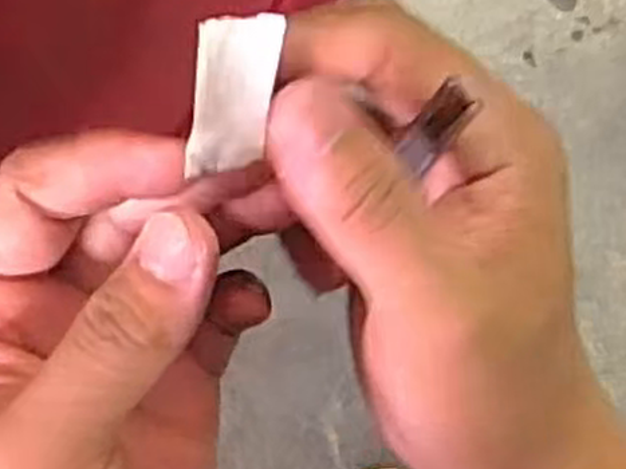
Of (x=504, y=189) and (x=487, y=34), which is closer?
(x=504, y=189)

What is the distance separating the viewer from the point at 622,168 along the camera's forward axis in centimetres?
78.3

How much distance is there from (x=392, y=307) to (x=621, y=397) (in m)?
0.54

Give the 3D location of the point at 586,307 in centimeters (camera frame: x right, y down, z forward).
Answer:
(20.1, 5.4, 74.8)

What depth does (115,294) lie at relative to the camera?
0.22m

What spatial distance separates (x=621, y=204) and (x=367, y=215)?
0.59 m

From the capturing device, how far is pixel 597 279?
75.4cm

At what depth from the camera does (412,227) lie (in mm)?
223

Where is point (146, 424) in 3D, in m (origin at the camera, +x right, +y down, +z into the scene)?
(-0.044, 0.050, 0.279)

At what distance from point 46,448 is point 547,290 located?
0.12m

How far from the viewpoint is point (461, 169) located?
0.26 metres

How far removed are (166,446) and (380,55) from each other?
0.12 meters

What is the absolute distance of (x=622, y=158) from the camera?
0.79 m

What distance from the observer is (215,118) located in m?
0.23

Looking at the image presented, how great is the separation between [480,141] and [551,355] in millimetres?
55

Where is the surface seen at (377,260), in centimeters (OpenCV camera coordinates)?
(1.4, 0.6, 22.5)

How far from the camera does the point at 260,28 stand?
0.23m

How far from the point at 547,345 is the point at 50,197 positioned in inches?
4.75

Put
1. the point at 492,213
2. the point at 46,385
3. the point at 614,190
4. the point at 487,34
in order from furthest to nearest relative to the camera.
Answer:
the point at 487,34, the point at 614,190, the point at 492,213, the point at 46,385

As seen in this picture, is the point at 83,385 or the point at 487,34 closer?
the point at 83,385

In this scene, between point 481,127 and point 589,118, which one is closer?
point 481,127

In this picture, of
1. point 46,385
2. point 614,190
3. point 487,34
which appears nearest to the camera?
point 46,385

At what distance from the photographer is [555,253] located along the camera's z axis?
246 millimetres
